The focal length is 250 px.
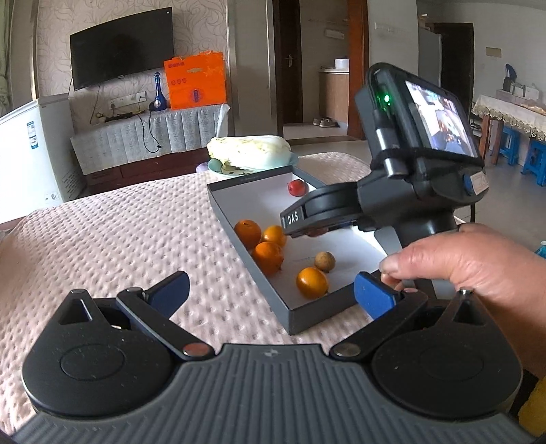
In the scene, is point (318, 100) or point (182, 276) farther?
point (318, 100)

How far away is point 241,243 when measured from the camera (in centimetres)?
29.4

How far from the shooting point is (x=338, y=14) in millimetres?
2831

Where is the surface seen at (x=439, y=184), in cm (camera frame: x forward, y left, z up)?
(11.6, -9.0, 1.6)

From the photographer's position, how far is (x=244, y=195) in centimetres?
46.7

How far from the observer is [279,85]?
2108 millimetres

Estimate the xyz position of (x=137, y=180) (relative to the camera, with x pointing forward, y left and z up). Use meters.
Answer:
(1.739, 1.032, 0.258)

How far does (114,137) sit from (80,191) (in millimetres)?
606

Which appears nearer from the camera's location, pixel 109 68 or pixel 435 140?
pixel 435 140

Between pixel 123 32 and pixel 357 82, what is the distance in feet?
7.689

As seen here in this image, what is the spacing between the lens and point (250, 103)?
6.881 ft

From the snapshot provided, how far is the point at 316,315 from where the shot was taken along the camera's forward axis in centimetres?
22.4

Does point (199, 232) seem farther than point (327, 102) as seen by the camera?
No

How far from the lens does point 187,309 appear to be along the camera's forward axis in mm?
257

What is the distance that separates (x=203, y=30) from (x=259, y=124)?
1026 millimetres

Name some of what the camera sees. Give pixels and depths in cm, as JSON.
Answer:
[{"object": "pink quilted cloth", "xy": [119, 246], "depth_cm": 36.0}]

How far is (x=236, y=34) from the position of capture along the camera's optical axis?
1763 mm

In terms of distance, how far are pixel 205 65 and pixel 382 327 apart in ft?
5.958
